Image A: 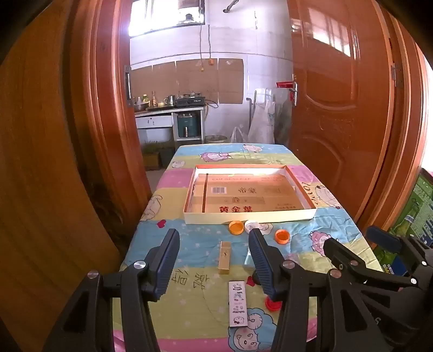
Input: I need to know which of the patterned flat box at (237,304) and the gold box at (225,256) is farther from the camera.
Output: The gold box.
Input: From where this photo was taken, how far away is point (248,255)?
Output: 282 millimeters.
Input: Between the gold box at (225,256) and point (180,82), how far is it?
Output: 2278 millimeters.
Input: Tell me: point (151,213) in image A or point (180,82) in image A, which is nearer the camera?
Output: Point (151,213) in image A.
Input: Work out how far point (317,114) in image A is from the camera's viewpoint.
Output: 761 millimeters.
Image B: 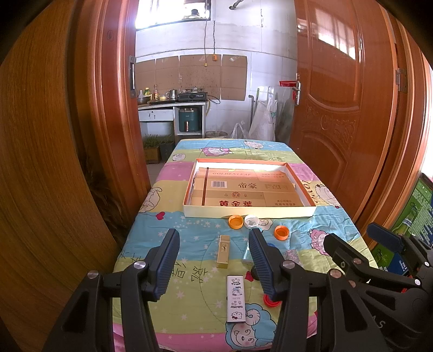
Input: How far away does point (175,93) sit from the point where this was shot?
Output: 1904 millimeters.
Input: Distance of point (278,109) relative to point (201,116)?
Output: 889 millimeters.
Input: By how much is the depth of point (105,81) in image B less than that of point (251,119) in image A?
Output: 1845 millimeters.
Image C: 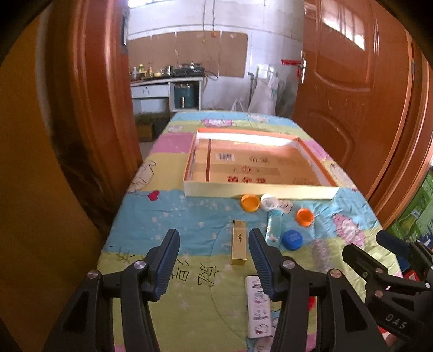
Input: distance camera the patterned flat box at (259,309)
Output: 141 millimeters.
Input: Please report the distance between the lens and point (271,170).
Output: 338 millimeters.
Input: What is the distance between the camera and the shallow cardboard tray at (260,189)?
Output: 268 millimeters.
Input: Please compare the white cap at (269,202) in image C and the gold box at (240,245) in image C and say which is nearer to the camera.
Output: The gold box.
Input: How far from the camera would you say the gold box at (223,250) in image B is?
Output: 266 millimeters.
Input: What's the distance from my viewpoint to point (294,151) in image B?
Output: 1132 millimeters.
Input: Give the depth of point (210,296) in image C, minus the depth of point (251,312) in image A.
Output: -31 millimeters.
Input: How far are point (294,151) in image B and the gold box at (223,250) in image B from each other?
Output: 1119 millimeters.
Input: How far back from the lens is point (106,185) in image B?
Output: 280 millimeters.
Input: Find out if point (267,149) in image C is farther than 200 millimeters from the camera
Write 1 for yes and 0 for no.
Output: 1
